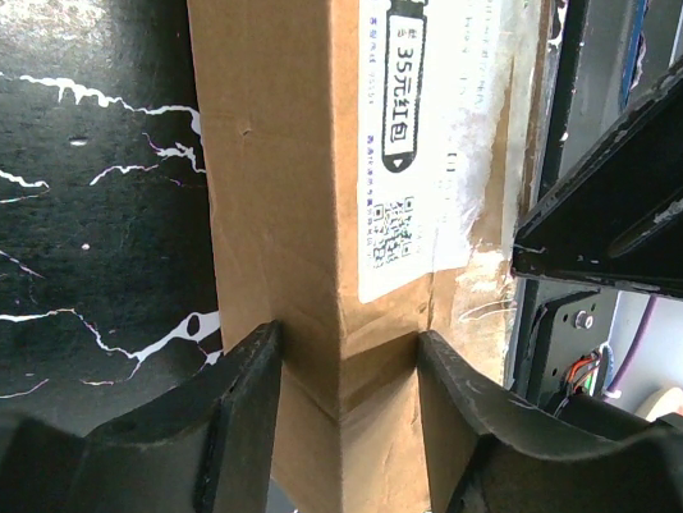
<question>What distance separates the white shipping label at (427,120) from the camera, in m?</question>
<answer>0.121</answer>
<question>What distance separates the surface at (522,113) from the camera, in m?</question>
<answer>0.141</answer>
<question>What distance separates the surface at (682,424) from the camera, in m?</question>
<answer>0.302</answer>
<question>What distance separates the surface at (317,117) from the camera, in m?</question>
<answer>0.104</answer>
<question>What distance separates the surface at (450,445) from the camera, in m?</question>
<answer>0.097</answer>
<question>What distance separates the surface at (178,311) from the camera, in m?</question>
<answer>0.167</answer>
